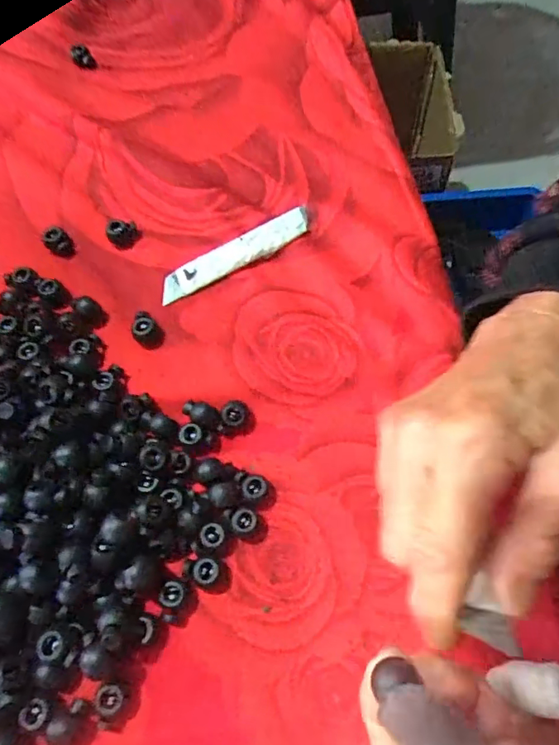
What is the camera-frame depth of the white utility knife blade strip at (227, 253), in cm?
31.9
